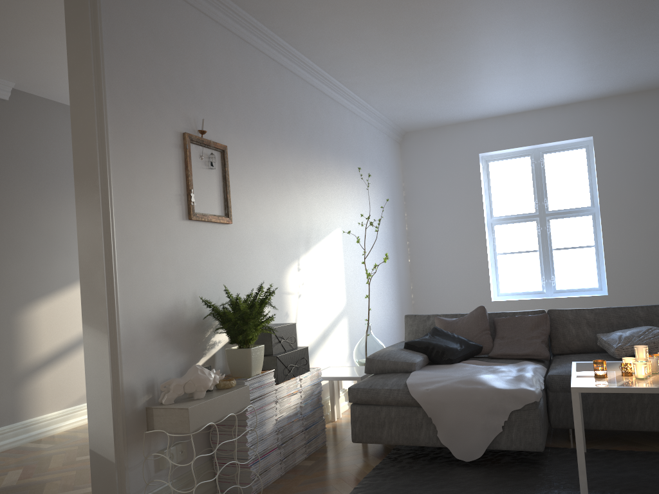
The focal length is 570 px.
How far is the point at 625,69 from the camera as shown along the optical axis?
5205 mm

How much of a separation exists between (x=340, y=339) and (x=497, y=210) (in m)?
3.03

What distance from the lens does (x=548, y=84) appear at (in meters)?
5.48

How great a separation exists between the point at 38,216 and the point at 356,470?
10.8 feet

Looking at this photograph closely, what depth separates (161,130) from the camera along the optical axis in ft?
9.46

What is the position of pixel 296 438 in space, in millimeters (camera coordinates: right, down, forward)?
(-195, 1075, 3364)

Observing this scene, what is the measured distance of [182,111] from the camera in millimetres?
3059

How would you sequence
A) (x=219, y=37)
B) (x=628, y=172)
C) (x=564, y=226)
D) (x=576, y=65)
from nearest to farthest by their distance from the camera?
(x=219, y=37)
(x=576, y=65)
(x=628, y=172)
(x=564, y=226)

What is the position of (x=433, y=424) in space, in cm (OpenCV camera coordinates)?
(58, 95, 320)

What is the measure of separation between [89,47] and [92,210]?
0.72 metres

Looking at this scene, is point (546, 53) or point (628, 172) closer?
point (546, 53)

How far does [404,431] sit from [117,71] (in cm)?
241

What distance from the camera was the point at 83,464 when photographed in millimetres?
3697

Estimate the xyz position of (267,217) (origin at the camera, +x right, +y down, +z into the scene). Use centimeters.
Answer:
(-41, -26, 381)

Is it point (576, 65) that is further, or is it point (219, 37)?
point (576, 65)

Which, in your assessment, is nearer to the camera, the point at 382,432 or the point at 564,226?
the point at 382,432

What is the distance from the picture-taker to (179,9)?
10.2 ft

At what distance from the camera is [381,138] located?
6.32m

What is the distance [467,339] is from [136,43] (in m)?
2.79

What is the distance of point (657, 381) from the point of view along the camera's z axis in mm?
2587

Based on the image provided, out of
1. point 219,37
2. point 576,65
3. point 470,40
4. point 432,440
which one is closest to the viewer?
point 432,440

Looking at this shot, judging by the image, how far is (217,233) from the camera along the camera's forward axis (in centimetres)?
327

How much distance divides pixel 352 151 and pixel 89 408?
142 inches
